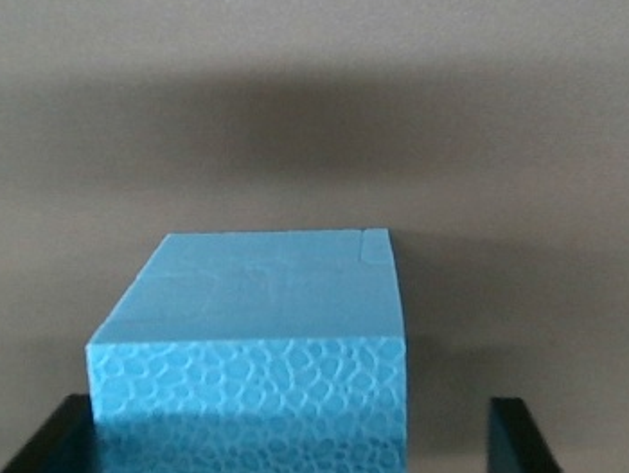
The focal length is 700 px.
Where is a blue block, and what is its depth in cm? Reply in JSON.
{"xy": [247, 364], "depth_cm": 12.7}
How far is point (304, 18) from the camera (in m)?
0.169
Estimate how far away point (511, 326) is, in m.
0.191
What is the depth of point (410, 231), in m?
0.184
